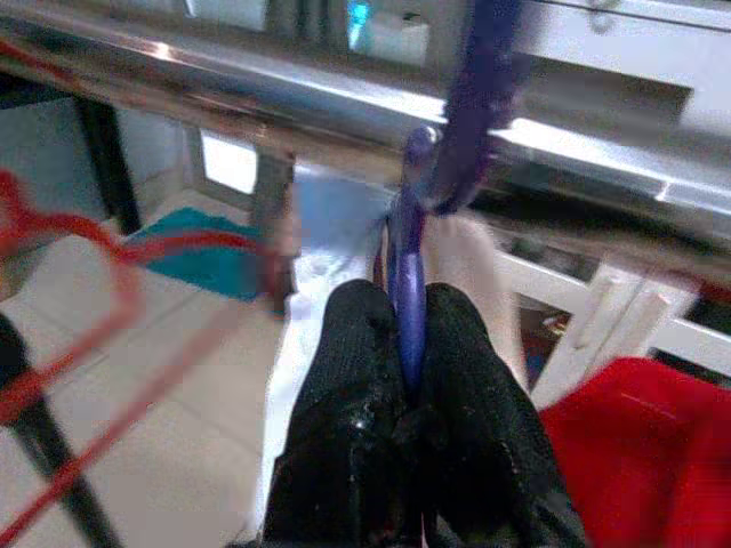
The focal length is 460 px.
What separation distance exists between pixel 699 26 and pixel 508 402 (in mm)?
652

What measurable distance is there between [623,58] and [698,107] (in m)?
0.107

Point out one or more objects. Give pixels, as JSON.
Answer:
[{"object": "rail", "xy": [227, 86]}]

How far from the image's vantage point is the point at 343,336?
7.2 cm

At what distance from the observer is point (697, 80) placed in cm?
54.0

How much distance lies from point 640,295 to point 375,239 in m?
0.685

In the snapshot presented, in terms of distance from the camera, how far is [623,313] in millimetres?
696

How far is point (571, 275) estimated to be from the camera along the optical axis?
2.354ft

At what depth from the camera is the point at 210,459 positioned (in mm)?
925

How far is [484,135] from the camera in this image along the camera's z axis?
0.247 ft

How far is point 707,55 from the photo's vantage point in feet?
1.723

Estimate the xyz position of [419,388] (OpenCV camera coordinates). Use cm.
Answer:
(0.8, 1.9, 7.0)

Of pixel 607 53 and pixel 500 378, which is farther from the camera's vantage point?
pixel 607 53

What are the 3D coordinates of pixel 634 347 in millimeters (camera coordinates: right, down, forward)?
(416, 127, 711)

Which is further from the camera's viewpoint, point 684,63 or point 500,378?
point 684,63

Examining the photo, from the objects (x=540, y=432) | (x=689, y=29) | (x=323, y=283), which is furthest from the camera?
(x=689, y=29)

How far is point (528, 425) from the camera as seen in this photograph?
0.202ft
